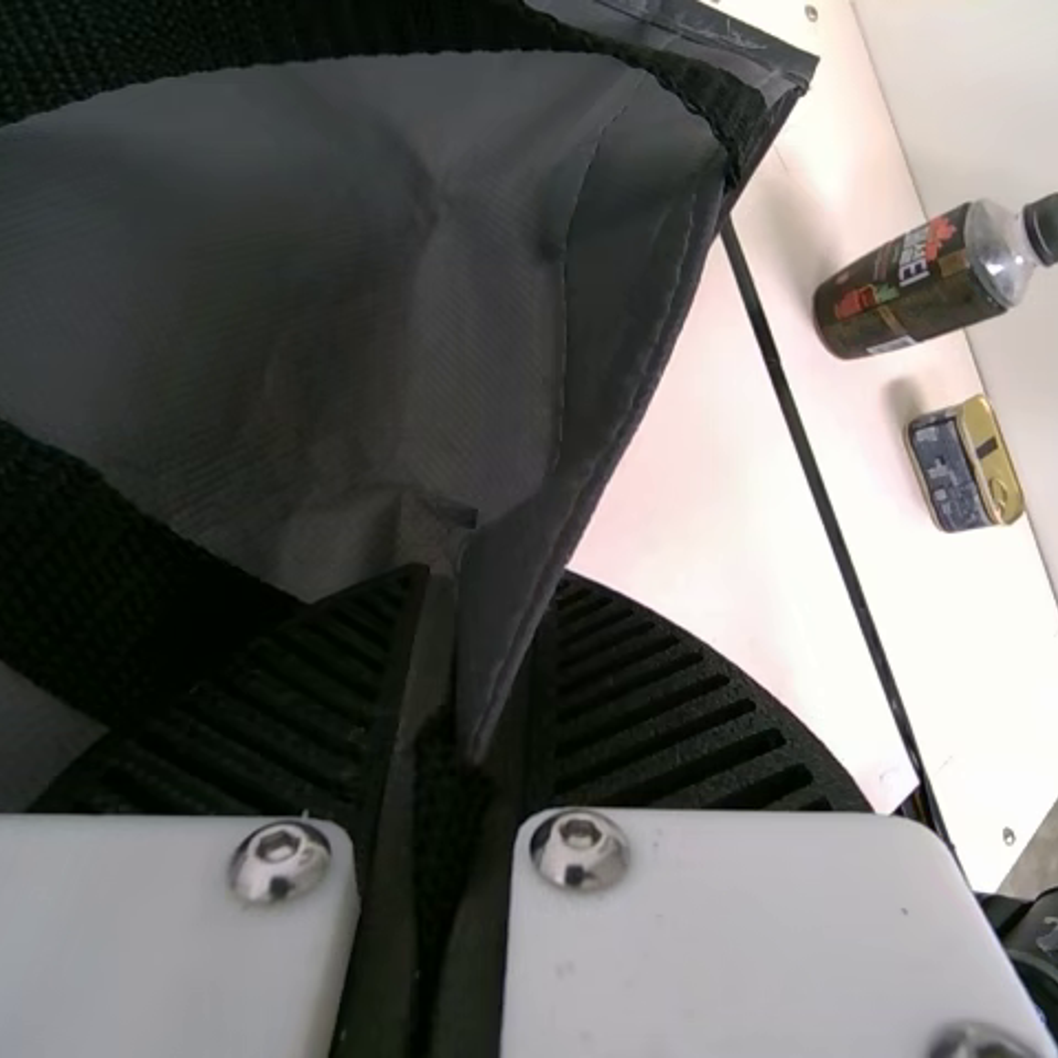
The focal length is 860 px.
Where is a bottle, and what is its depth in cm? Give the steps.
Location: (962, 270)
Edges: (924, 226), (973, 322)
Span in the image = sqrt((973 - 924)^2 + (322 - 226)^2) = 108 px
Actual span: about 7.1 cm
Depth = focal length * actual span / span in the image = 860 * 7.1 / 108 = 56.5 cm
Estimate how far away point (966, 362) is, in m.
0.753
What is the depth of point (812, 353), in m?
0.603
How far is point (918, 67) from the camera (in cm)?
73.6
